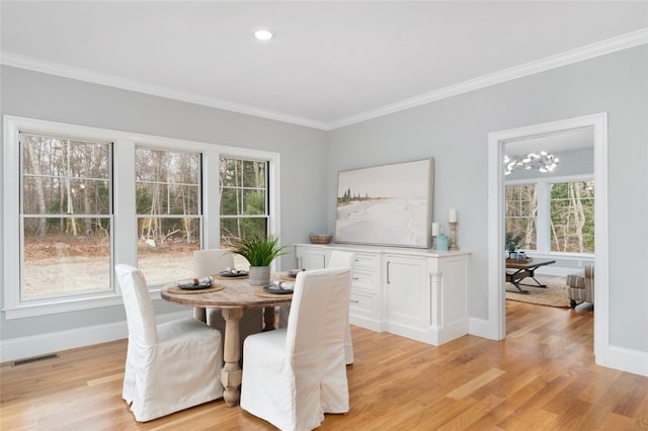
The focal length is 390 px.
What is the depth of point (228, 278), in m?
3.50
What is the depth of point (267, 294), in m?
2.73
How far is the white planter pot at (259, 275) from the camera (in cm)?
315.6
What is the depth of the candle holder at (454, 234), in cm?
435.9
